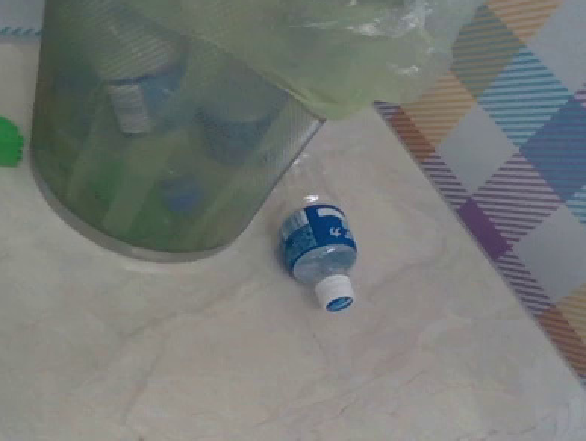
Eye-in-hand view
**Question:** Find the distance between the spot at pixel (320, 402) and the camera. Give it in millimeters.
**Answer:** 481mm

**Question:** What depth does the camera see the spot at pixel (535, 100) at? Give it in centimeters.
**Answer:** 75.3cm

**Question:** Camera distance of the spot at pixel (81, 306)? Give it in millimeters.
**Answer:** 437mm

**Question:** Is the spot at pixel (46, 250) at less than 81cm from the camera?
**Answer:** yep

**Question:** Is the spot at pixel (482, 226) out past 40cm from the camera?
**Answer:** yep

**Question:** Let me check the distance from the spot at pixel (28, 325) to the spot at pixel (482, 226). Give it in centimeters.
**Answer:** 60.8cm

